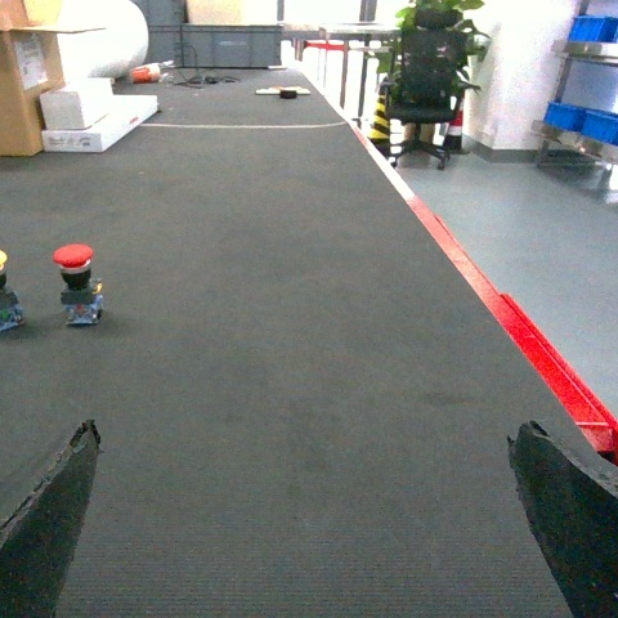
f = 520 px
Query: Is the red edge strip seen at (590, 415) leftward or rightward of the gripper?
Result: Confirmed: right.
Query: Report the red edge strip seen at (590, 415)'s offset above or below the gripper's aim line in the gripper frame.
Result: You'd move 8.5 inches down.
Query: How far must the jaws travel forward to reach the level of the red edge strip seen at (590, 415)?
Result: Something like 10.3 inches.
